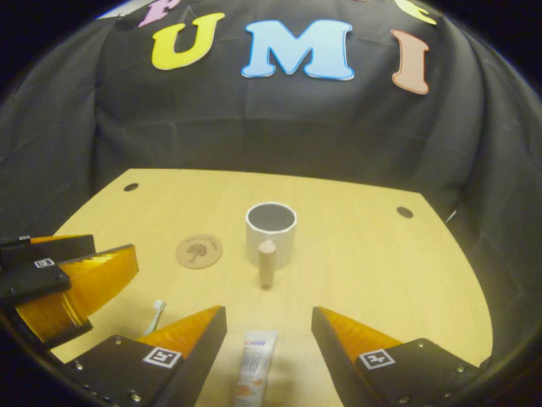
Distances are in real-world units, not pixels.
[request] Distance between the point at [313, 73] and the point at [244, 104] please
[reply] 24.9 cm
[request] Distance between the point at [185, 214] and the point at [182, 159] please
[reply] 39.5 cm
[request] Distance between the point at [223, 90] and the point at [315, 137] please
[reply] 35.6 cm
[request] what depth is the point at [244, 104] at
[reply] 58.8 cm
